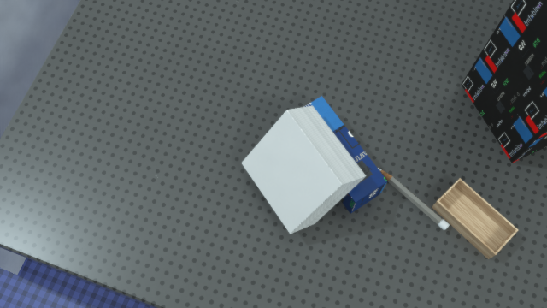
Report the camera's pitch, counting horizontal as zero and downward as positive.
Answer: 69°
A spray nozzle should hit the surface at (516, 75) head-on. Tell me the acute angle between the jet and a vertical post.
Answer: 90°
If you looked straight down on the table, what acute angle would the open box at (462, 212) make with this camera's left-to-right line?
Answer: 46°
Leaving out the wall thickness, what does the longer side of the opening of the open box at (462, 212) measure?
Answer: 2.6 inches
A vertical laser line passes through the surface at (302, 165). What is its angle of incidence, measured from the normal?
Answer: 49°
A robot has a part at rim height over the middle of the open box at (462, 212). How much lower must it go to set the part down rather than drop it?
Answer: 0.7 inches
